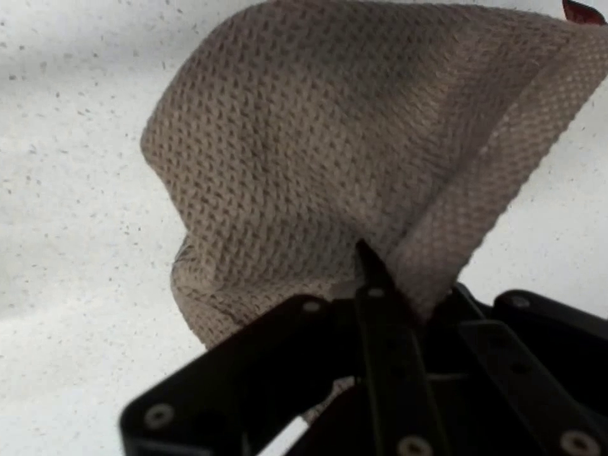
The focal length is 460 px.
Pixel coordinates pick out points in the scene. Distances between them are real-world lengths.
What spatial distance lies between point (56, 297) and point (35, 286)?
1.5cm

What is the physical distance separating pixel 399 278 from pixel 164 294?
227mm

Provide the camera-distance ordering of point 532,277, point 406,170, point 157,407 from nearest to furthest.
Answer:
point 157,407
point 406,170
point 532,277

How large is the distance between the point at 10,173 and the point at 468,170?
23.2 cm

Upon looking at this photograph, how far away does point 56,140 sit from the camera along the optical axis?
0.787 ft

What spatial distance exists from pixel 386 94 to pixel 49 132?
0.178 meters

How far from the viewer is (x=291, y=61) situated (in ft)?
0.498

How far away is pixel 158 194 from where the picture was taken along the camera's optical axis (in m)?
0.272

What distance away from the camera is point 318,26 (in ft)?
0.492

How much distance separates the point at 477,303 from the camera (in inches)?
4.95

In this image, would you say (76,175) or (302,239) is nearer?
(302,239)

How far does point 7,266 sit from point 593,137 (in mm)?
402

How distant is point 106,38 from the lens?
218mm

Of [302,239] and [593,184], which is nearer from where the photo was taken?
[302,239]

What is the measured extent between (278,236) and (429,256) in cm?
5.9

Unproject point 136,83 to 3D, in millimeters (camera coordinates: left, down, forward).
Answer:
(84, -72, 233)

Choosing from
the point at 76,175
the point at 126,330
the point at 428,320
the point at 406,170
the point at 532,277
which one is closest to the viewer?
the point at 428,320

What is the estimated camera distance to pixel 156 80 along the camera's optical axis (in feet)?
0.769

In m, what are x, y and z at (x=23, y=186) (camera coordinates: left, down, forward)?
(0.151, -0.022, 0.250)

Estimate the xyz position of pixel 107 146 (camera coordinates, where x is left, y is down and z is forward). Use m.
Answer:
(0.105, -0.044, 0.248)

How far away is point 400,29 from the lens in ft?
0.493

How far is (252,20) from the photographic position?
0.152 metres
